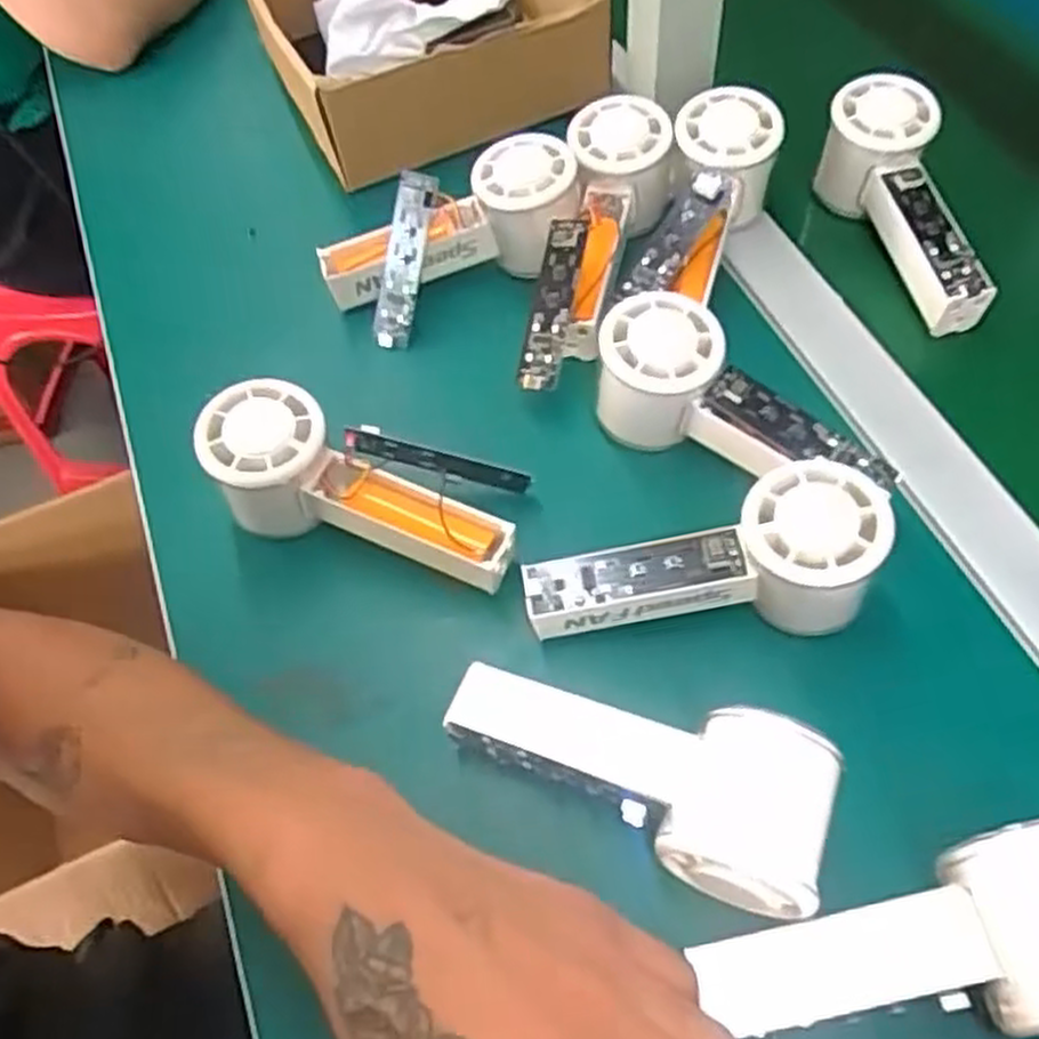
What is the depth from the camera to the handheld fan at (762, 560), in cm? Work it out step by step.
Edges: (524, 596), (896, 532)
Physical size parallel to the image plane: about 16.3 cm
Size in pixels = sqrt((896 - 524)^2 + (596 - 532)^2) = 377 px
Focal length: about 900 px
Depth = focal length * physical size / size in pixels = 900 * 16.3 / 377 = 38.9 cm
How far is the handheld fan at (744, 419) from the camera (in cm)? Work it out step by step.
Edges: (595, 402), (899, 473)
Physical size parallel to the image plane: about 14.4 cm
Size in pixels = sqrt((899 - 595)^2 + (473 - 402)^2) = 312 px
Depth = focal length * physical size / size in pixels = 900 * 14.4 / 312 = 41.5 cm
